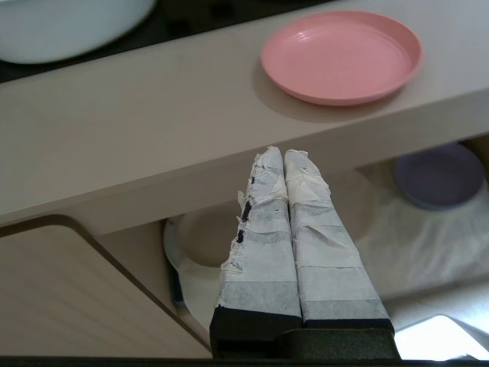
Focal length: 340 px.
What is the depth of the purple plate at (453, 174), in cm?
78.6
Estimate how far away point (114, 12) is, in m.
0.519
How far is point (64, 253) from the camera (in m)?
0.440
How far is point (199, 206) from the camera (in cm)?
45.2
